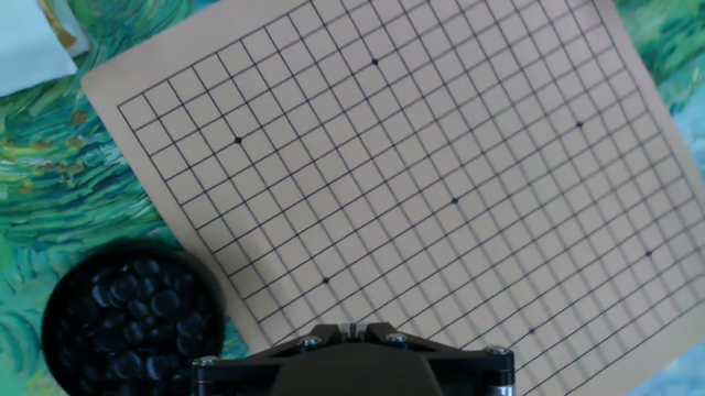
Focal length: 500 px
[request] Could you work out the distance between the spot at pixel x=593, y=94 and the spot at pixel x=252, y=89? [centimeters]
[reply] 30.9
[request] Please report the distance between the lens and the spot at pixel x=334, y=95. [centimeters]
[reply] 43.1
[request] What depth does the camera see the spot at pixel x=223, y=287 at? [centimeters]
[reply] 42.3
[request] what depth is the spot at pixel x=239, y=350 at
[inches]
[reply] 16.8
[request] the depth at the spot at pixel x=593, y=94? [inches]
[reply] 18.2
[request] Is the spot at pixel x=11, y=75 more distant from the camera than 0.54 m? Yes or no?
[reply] No.
